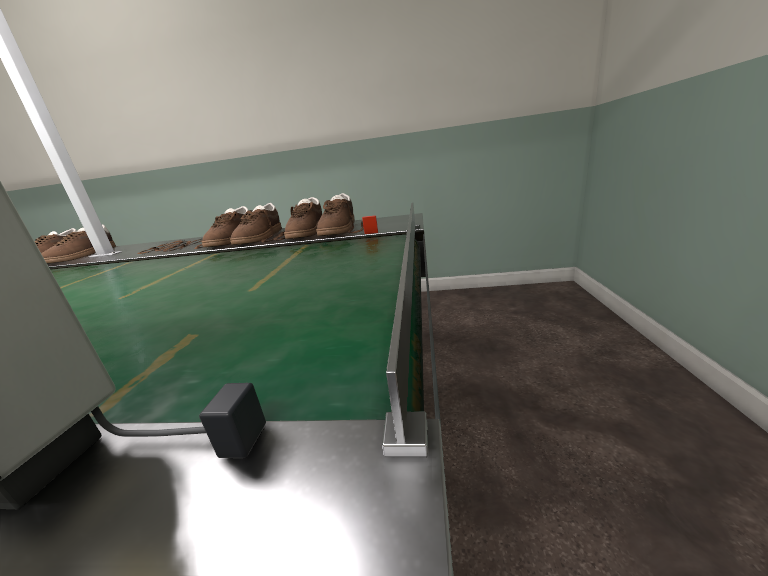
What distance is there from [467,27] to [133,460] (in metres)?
2.28

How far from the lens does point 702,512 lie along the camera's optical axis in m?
0.80

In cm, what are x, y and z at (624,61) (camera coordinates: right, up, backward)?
(119.9, 112.9, -153.1)

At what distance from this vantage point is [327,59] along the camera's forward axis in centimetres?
185.1

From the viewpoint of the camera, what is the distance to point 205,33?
186.3 cm

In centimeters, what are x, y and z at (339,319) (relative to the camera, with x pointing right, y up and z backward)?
(-6.1, -4.3, -42.2)

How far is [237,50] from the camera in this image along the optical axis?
6.170ft

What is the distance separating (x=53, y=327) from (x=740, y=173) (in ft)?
5.48

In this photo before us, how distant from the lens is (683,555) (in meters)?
0.73

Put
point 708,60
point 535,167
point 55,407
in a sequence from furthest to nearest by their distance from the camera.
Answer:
point 535,167 > point 708,60 > point 55,407

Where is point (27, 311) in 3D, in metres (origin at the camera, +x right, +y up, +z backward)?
(-0.223, -0.015, -0.192)

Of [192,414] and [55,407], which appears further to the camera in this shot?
[192,414]

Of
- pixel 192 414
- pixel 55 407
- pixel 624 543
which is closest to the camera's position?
pixel 55 407

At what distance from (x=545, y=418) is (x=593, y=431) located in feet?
0.48

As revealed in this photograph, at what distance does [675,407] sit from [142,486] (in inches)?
60.85

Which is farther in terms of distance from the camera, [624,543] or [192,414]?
[624,543]

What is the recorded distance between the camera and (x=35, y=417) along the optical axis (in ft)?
0.63

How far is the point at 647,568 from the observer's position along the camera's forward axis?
71.5 cm

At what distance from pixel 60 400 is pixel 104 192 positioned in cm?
295.4

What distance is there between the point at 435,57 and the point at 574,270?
65.19 inches

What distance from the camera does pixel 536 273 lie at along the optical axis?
2213 millimetres

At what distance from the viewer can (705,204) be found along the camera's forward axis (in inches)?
45.37

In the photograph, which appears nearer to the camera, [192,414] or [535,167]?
[192,414]
